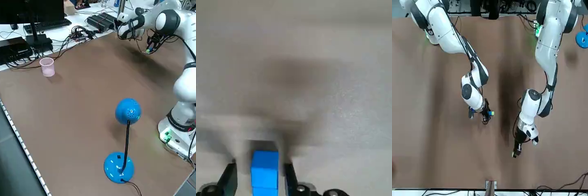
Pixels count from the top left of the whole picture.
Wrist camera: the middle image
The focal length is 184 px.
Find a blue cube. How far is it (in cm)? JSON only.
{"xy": [264, 168], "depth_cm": 12.8}
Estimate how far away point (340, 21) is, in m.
0.103
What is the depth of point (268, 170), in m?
0.127
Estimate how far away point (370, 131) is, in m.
0.131
